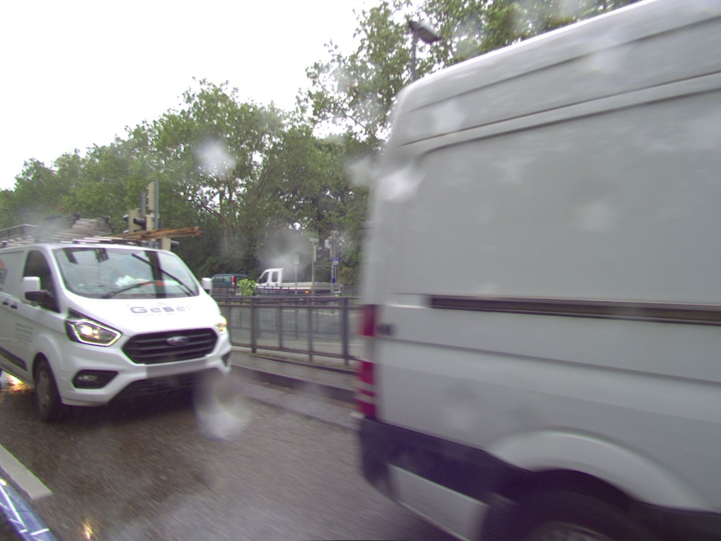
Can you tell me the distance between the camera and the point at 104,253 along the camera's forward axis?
245 inches

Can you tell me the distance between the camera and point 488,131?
6.63 feet

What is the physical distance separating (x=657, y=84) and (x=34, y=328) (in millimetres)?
5738

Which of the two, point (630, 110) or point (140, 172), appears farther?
point (140, 172)

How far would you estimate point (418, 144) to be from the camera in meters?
2.19

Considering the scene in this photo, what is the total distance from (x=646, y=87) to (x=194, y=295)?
509cm

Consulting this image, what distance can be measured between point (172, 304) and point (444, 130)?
4.07 metres

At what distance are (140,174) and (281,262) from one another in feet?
52.4

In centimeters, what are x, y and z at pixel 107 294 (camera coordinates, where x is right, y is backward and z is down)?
(-269, -478, 25)

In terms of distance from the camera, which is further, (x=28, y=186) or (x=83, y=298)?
(x=28, y=186)

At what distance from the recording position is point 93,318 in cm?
446

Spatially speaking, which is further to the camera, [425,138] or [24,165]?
[24,165]

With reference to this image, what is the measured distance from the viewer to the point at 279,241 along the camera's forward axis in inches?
1843

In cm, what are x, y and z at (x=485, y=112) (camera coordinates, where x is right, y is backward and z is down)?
(56, -201, -69)

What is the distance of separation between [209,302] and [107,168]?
54.5 m

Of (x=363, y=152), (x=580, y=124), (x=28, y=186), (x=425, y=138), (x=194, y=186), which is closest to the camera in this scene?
(x=580, y=124)

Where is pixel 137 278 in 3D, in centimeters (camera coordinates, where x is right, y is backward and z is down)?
(-275, -554, 9)

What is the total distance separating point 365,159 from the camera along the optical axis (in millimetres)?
2405

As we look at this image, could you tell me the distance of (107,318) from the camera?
450 centimetres

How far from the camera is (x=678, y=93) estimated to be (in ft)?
5.09

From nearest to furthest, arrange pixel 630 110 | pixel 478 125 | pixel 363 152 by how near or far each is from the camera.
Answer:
pixel 630 110 → pixel 478 125 → pixel 363 152

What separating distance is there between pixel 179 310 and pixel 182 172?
4493 cm

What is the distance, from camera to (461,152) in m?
2.12
